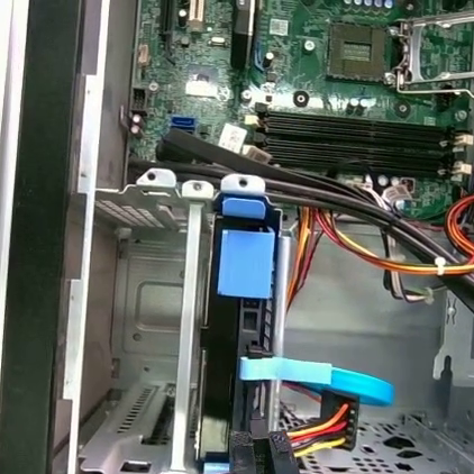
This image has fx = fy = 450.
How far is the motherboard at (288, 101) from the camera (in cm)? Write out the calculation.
True span: about 24.4 cm
Endpoints: (131, 94), (469, 110)
Span in pixels = sqrt((469 - 131)^2 + (110 - 94)^2) = 338 px
Depth = focal length * true span / span in pixels = 450 * 24.4 / 338 = 32.5 cm
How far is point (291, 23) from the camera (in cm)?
31.9
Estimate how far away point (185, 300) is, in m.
0.18
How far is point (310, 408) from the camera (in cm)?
32.9
